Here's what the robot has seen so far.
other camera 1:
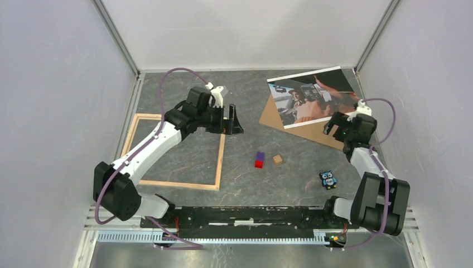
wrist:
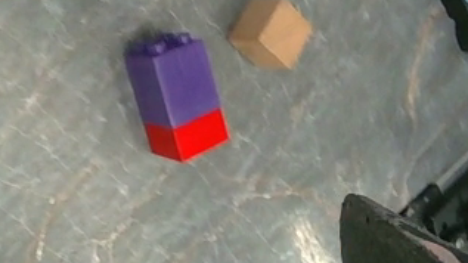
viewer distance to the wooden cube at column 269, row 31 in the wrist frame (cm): 35.4
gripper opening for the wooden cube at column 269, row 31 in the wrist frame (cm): 4.3
